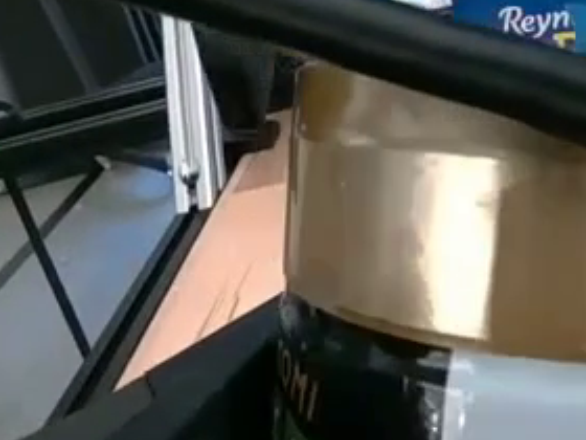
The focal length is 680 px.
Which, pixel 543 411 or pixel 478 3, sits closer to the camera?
pixel 543 411

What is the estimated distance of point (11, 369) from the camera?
183.3 cm

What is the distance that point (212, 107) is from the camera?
0.372 meters

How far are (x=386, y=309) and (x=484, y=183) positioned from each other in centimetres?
1.6

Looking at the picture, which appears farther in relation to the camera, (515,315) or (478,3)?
(478,3)

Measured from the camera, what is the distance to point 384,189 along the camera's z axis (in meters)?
0.065

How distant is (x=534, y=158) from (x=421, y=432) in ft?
0.089

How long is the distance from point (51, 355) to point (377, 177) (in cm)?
188.2

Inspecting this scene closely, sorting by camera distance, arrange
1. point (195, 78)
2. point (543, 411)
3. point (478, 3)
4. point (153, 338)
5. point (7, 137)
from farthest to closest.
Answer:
point (7, 137), point (195, 78), point (478, 3), point (153, 338), point (543, 411)

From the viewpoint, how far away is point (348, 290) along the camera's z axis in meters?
0.069

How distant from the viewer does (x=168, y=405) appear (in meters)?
0.072

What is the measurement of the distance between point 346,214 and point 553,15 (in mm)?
277

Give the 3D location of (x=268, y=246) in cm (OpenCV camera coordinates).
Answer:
(-0.8, 1.1, 29.4)

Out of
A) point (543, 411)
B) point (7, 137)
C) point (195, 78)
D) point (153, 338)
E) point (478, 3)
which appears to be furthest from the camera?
point (7, 137)

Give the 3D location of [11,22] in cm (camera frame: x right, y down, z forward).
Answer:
(-98.1, -71.2, 266.1)

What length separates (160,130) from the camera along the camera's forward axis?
1.509 feet

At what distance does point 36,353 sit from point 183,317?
5.633 feet

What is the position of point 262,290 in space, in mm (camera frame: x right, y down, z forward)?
(-10, 27, 267)

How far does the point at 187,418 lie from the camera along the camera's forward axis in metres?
0.070

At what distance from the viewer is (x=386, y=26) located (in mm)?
53

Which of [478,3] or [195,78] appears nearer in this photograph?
[478,3]

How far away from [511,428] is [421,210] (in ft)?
0.070

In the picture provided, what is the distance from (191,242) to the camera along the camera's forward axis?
0.323m
